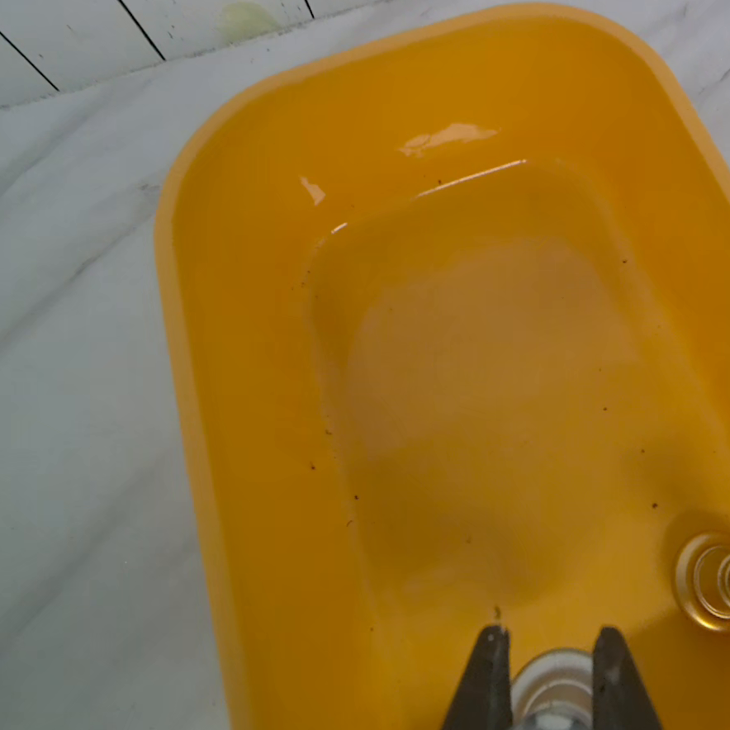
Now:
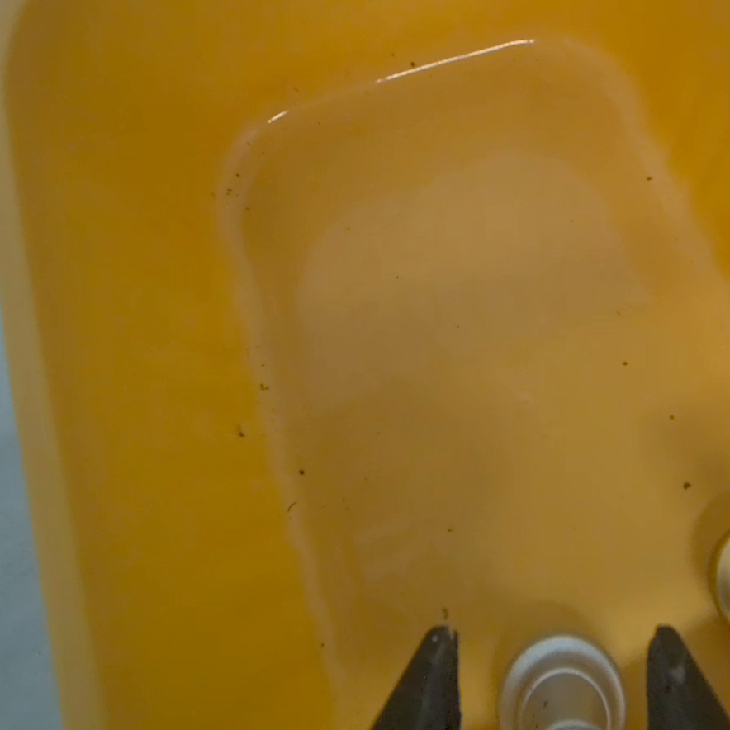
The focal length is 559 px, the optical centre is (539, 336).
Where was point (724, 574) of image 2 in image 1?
[681, 575]
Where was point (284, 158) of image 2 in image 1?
[343, 258]
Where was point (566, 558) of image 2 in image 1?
[559, 564]
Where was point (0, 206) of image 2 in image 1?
[173, 315]
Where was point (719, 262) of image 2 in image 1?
[680, 327]
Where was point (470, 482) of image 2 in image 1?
[484, 504]
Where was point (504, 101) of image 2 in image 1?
[509, 207]
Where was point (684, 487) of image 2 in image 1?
[653, 507]
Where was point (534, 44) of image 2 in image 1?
[532, 161]
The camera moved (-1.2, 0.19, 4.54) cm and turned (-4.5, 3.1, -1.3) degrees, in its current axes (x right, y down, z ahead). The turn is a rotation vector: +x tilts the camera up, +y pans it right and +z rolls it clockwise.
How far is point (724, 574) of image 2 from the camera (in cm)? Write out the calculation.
Same point in image 1: (681, 575)
Lens distortion: small, but non-square pixels can throw off triangulation
Estimated depth ≈ 14.2 cm
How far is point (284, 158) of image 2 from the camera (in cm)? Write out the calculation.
Same point in image 1: (343, 258)
Lens distortion: small, but non-square pixels can throw off triangulation
Estimated depth ≈ 16.5 cm
